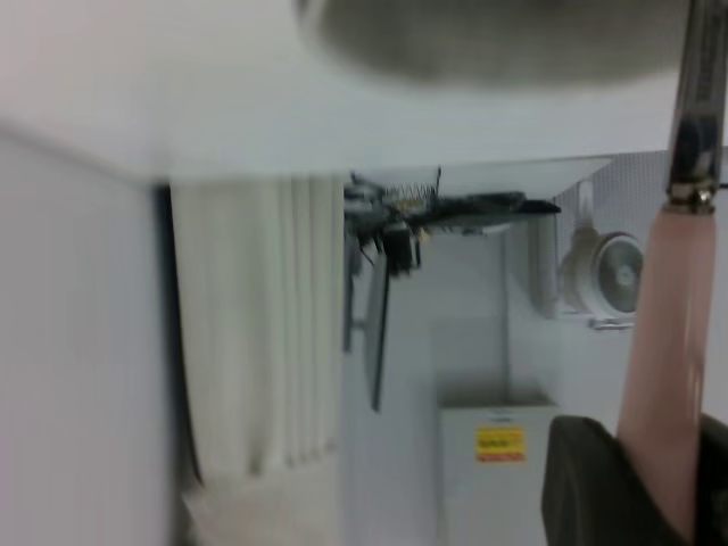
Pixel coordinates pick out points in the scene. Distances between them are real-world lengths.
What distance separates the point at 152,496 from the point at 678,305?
695 millimetres

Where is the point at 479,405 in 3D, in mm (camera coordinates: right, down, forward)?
(577, 604, 3304)

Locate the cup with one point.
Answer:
(499,34)

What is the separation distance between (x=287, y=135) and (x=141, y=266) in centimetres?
23.9

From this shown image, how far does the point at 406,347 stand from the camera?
3292 mm

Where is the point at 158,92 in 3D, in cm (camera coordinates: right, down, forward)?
(-11.8, -11.0, 41.2)

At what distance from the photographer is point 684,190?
0.358 feet

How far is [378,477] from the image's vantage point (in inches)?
132.12

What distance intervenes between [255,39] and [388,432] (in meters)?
3.12

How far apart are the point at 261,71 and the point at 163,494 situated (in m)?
0.52

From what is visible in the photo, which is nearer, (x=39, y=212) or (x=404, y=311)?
(x=39, y=212)

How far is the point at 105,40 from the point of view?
32.8cm

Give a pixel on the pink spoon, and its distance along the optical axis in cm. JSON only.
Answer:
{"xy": [664, 363], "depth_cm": 10.4}

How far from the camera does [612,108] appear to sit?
1.667ft

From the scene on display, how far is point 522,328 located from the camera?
3.26 m

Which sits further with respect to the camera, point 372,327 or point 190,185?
point 372,327

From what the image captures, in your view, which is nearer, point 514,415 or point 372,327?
point 372,327

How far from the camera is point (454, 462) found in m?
3.33

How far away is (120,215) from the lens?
24.99 inches
